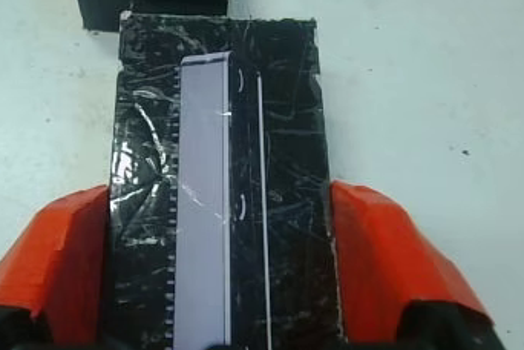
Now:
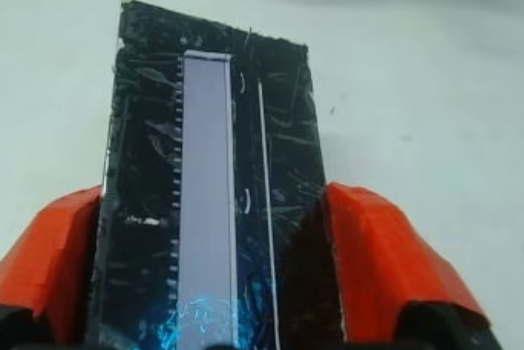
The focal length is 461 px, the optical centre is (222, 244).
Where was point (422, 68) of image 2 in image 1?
out of view
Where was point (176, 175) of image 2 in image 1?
moved
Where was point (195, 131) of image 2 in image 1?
moved
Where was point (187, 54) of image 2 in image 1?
moved
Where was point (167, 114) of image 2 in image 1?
moved
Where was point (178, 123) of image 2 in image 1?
moved
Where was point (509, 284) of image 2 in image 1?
out of view
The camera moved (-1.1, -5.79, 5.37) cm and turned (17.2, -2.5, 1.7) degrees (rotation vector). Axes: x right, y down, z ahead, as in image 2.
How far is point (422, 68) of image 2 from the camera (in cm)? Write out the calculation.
Same point in image 1: out of view, so can't triangulate
Estimated depth ≈ 20.9 cm
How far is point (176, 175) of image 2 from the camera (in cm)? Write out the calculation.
Same point in image 1: it moved, so can't triangulate
Estimated depth ≈ 11.2 cm
